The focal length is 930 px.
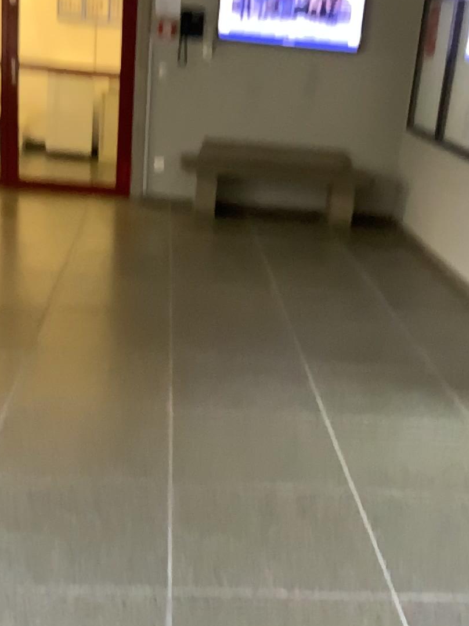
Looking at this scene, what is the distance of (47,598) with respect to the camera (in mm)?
2625

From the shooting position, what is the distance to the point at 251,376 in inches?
170

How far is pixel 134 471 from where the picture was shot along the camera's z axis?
3.36m

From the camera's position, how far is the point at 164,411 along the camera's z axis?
3881 millimetres

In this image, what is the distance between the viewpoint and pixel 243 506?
3.19m

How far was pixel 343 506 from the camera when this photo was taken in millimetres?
3241

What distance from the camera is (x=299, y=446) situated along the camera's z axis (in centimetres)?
367

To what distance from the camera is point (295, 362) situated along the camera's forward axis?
453 cm
